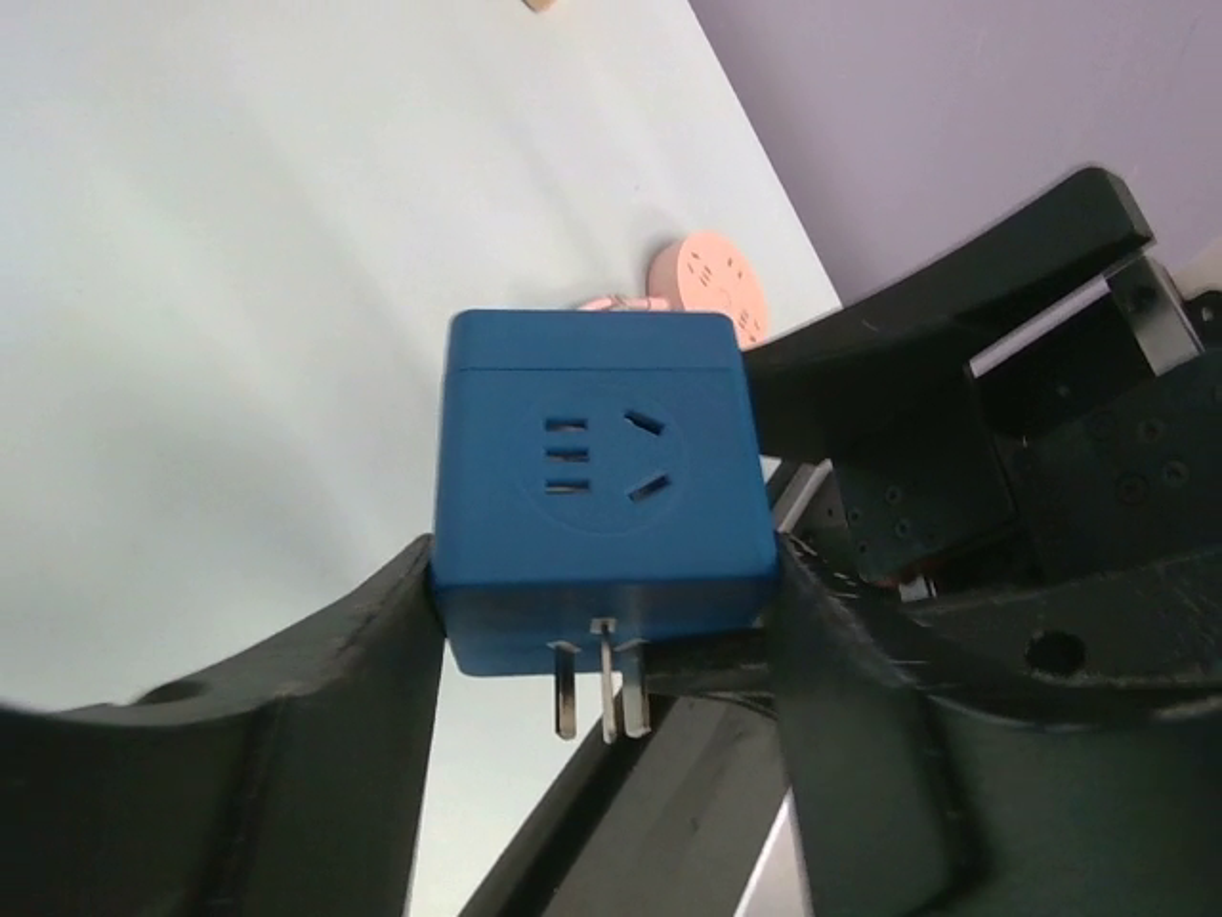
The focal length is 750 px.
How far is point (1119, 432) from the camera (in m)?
0.158
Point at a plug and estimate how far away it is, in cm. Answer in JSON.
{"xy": [604, 524], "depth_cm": 12.7}
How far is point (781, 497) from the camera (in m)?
0.587
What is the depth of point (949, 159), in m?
0.662
